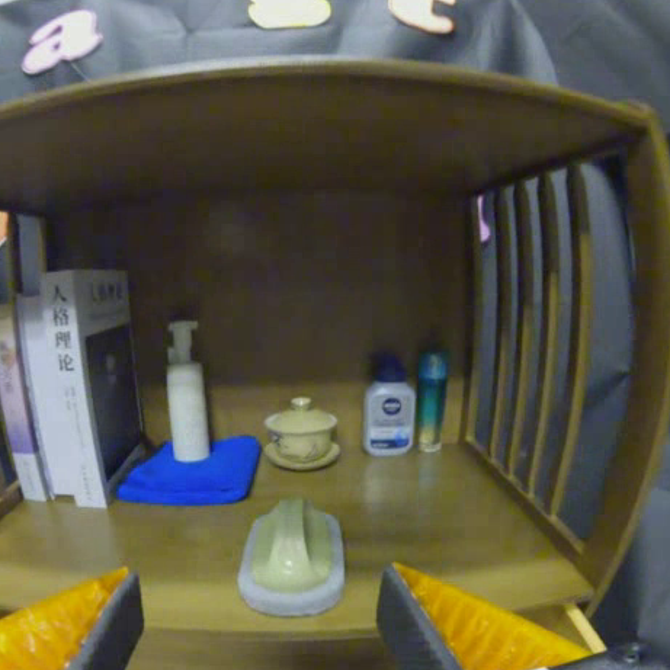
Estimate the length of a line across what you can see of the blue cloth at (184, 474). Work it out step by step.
Actual span ≈ 14.7 cm
Edge pixels: (124, 480), (255, 467)
Span in the image = √((255 - 124)² + (480 - 467)²) = 132 px
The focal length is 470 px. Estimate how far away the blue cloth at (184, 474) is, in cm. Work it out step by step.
Distance from the camera = focal length × actual span / span in the image = 470 × 14.7 / 132 = 52.3 cm
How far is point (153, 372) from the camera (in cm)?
59.9
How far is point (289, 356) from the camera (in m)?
0.591
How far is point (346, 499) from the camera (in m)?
0.470
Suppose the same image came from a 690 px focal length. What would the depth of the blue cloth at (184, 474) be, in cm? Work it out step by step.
Distance from the camera = focal length × actual span / span in the image = 690 × 14.7 / 132 = 76.8 cm
